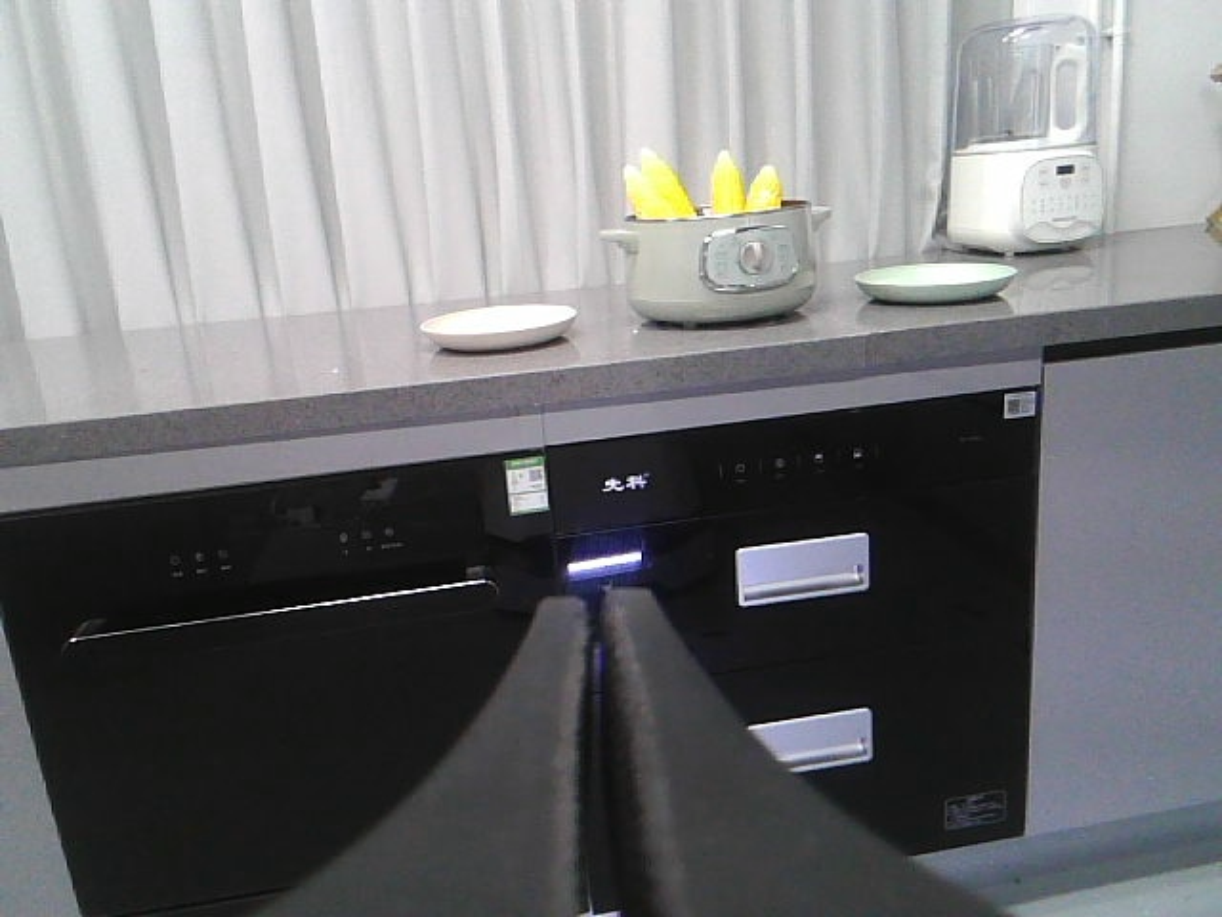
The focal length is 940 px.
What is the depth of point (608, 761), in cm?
10.7
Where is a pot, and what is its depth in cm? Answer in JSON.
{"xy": [707, 268], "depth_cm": 110.3}
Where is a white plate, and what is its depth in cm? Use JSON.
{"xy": [541, 329], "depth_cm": 111.4}
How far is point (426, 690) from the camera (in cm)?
109.1
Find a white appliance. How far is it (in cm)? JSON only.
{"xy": [1024, 161], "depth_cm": 147.4}
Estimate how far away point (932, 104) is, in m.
1.626
